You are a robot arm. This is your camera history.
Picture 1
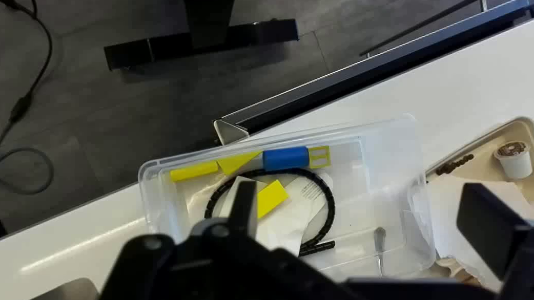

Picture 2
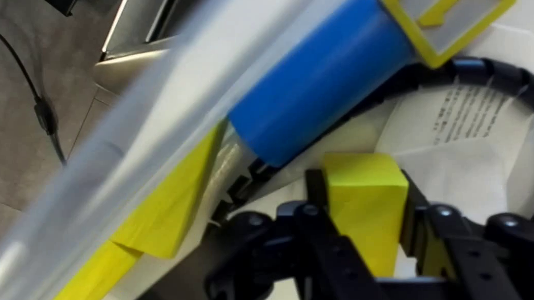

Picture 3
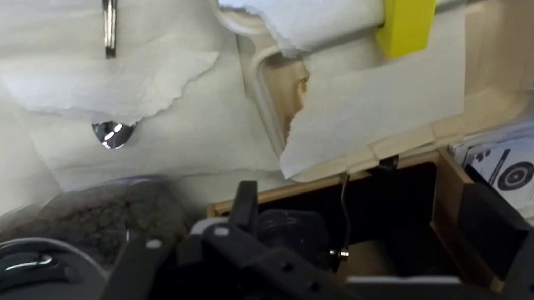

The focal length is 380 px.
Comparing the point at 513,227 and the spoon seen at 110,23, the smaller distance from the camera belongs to the point at 513,227.
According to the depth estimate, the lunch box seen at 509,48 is 29.4 centimetres from the camera.
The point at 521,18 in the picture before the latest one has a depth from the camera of 14.5 centimetres.
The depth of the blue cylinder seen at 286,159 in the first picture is 51.7 centimetres.
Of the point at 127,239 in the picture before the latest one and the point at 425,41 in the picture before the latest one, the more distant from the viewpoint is the point at 127,239 in the picture before the latest one.
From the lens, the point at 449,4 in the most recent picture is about 24.8 centimetres away.
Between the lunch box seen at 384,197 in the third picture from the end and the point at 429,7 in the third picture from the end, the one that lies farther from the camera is the point at 429,7 in the third picture from the end.
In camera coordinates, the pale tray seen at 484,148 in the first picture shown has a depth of 58.6 centimetres.
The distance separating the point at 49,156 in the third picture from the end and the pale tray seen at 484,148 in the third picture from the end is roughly 131.1 centimetres.
